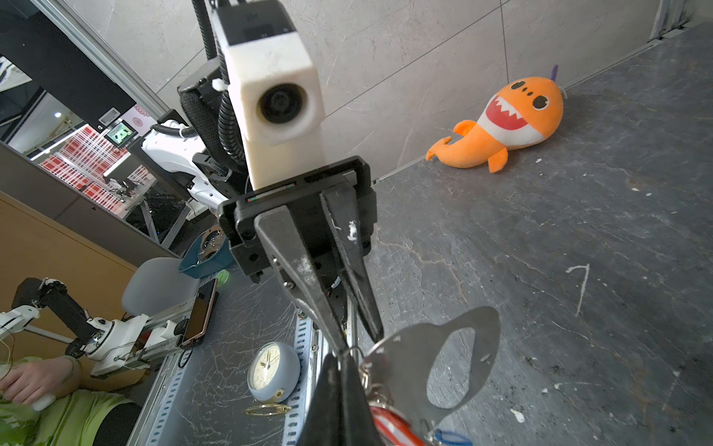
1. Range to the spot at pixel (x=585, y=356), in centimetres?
27.0 centimeters.
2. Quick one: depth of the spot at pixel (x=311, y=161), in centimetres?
15.6 centimeters.
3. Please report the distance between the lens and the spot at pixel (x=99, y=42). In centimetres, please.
52.3 centimeters.
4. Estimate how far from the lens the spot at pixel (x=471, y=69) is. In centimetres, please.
56.1 centimeters.
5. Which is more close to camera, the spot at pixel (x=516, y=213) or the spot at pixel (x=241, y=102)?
The spot at pixel (x=241, y=102).
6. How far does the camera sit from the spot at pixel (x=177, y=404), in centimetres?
54.9 centimeters.
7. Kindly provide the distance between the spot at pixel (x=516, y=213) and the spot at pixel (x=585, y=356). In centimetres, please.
20.2 centimeters.
